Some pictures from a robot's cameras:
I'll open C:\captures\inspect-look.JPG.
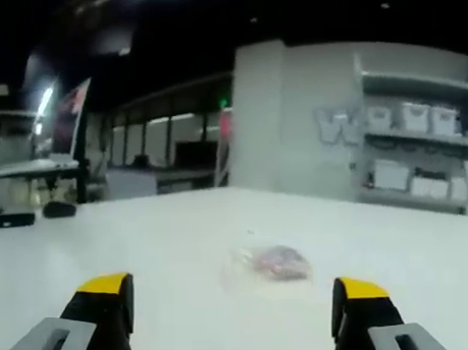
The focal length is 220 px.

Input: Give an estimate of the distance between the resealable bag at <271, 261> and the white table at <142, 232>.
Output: I'd say 26.0 cm.
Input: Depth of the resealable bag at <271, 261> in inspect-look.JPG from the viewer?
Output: Somewhere near 30.9 cm.
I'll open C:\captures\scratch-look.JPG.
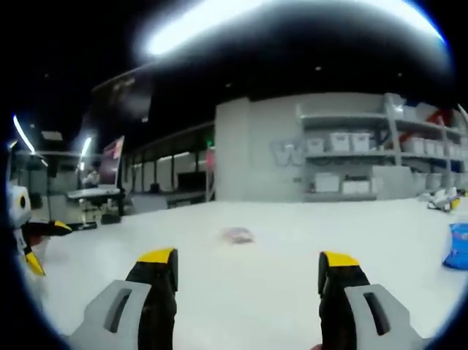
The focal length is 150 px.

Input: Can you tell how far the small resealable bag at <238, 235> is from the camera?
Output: Close to 40.0 cm.
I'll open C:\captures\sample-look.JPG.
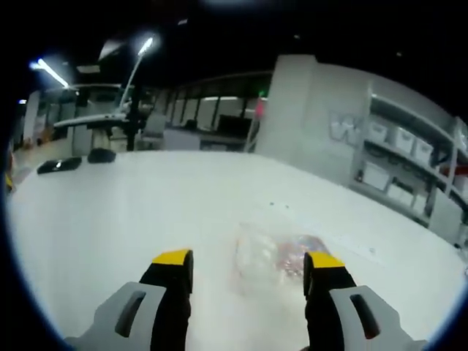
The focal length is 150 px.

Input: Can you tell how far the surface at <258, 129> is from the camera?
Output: That's 255.0 cm.
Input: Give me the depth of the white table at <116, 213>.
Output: It's roughly 15.9 cm from the lens.
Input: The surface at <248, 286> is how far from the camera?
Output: That's 12.4 cm.
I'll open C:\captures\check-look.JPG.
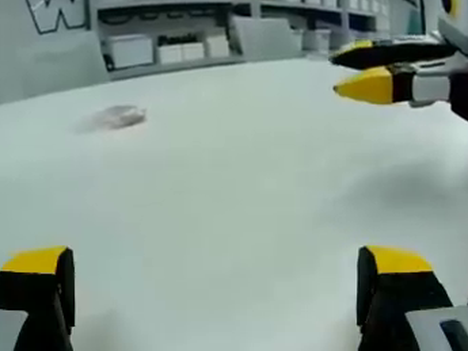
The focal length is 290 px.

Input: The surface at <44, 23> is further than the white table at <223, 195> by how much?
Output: The gap is 167.1 cm.
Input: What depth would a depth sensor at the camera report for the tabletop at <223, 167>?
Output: Around 28.5 cm.
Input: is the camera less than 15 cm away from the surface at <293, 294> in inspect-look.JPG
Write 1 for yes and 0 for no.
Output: 0
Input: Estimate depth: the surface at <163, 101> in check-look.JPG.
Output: The depth is 59.2 cm.
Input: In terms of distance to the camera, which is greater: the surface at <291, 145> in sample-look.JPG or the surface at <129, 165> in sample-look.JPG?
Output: I'd go with the surface at <291, 145> in sample-look.JPG.
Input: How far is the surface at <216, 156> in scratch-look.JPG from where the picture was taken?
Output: The camera is 291.8 cm from the surface at <216, 156> in scratch-look.JPG.
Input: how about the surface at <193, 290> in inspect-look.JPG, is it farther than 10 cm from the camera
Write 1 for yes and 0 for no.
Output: 1
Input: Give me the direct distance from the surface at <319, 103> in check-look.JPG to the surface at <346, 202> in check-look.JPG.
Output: I'd say 33.6 cm.
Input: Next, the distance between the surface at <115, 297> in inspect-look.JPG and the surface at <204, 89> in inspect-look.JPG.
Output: About 411.1 cm.
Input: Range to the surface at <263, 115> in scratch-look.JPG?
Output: 283.5 cm.
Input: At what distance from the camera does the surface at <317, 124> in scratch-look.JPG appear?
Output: Maybe 213.1 cm.
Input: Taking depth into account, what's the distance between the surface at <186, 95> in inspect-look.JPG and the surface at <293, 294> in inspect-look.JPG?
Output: They're about 425.1 cm apart.
